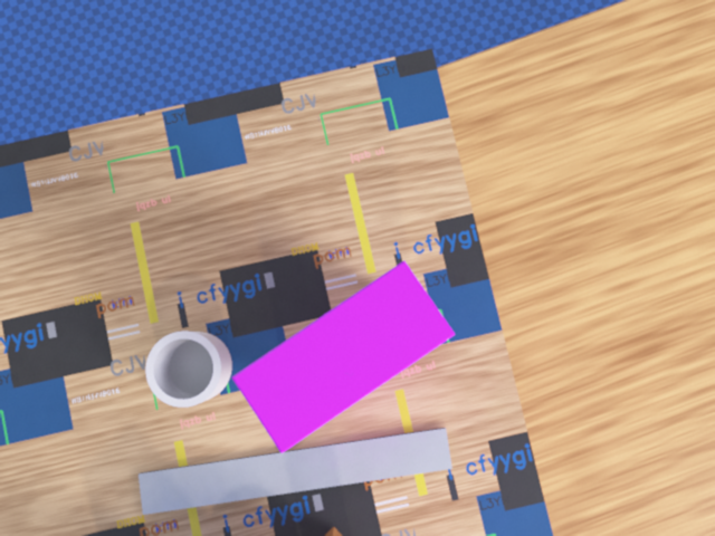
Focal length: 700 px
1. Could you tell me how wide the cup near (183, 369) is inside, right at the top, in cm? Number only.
3.7
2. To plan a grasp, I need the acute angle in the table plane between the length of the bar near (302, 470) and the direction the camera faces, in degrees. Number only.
85
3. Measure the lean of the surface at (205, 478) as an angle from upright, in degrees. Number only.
90
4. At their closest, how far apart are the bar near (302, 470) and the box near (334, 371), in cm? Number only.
2.6
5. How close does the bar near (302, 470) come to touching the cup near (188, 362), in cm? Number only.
4.1
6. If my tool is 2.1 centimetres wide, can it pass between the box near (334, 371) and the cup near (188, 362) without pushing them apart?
Yes
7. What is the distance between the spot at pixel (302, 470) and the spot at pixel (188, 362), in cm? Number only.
10.5
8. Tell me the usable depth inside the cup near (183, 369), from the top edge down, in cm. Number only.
3.6
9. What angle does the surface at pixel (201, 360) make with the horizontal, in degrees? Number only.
0
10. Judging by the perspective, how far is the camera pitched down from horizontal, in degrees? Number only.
84
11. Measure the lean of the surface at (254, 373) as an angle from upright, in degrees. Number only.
89
